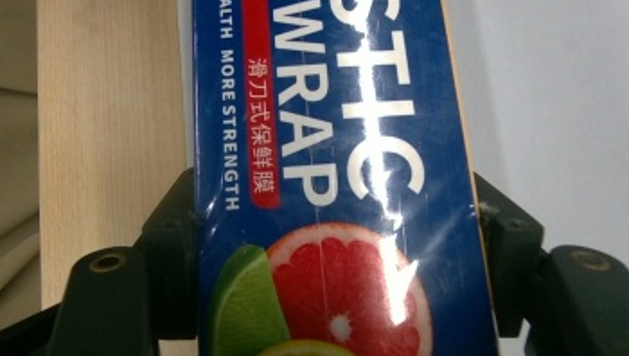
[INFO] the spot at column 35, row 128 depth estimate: 188 millimetres.
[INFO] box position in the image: column 336, row 187
